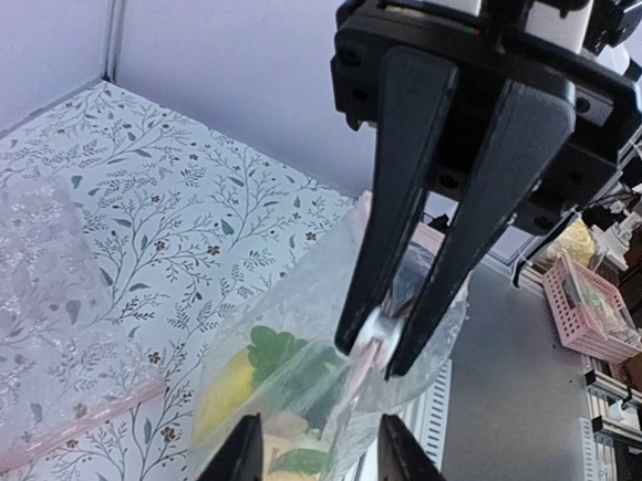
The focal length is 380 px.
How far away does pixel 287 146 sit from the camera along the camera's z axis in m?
0.738

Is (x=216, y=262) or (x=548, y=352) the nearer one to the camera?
(x=216, y=262)

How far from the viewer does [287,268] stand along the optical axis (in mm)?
539

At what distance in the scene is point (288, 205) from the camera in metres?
0.632

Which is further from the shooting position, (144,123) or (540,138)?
(144,123)

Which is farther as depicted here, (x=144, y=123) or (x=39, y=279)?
(x=144, y=123)

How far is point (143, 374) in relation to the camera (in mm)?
360

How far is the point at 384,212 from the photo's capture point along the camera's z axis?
0.088 meters

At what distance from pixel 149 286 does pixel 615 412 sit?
0.905 meters

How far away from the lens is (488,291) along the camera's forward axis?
684 mm

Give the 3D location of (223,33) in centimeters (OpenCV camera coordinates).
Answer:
(-18.5, -39.1, 62.5)

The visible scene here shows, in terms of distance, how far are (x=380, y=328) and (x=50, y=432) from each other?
1.248 ft

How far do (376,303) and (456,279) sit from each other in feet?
0.066

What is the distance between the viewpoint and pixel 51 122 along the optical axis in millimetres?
545

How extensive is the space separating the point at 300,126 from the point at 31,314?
55.8 cm

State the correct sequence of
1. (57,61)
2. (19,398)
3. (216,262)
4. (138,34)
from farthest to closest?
(138,34), (57,61), (216,262), (19,398)

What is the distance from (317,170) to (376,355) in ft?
2.257

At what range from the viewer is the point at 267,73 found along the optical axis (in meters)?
0.655

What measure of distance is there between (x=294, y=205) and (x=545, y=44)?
1.849 ft

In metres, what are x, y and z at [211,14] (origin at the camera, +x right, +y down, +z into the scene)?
(-0.206, -0.426, 0.606)

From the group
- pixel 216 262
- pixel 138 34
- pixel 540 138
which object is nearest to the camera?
pixel 540 138

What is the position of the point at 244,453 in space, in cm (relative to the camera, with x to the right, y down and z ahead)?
(-1.7, 4.7, 7.3)

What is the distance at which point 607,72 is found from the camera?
0.082 metres
